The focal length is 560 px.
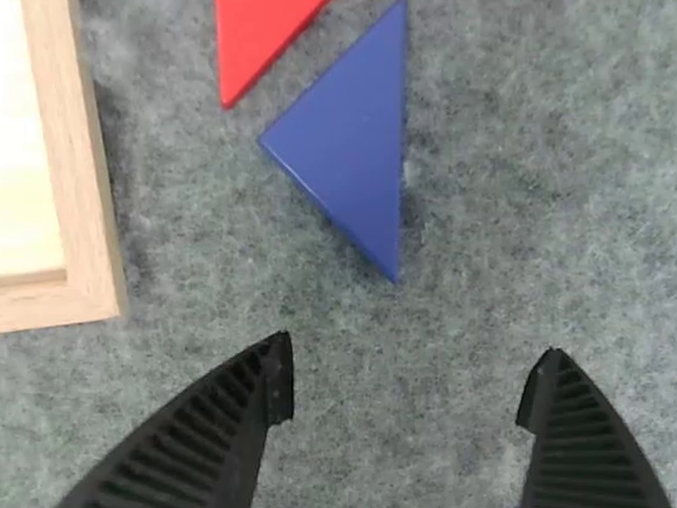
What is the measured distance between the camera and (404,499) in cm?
15.3

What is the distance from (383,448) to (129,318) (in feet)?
0.245

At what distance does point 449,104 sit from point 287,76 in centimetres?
4.2

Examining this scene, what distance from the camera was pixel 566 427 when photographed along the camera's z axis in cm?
9.7

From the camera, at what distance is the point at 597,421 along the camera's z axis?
0.098 metres

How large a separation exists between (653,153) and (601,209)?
0.021 meters

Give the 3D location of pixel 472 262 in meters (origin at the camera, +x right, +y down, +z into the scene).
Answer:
(0.035, 0.002, 0.149)

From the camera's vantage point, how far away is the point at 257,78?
0.135 metres

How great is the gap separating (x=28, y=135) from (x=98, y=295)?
42 mm

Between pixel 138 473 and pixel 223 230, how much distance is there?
6.8 cm

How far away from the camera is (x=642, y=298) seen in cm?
15.5

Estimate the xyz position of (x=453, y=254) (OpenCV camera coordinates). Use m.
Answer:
(0.030, 0.000, 0.148)

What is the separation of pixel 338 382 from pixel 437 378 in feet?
0.088

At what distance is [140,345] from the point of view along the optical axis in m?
0.142

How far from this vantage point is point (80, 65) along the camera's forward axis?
0.416 ft

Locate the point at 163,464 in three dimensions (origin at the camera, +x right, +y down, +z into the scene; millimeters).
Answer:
(-28, 33, 89)

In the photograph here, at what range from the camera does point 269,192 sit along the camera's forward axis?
0.142m

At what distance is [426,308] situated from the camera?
0.149 m
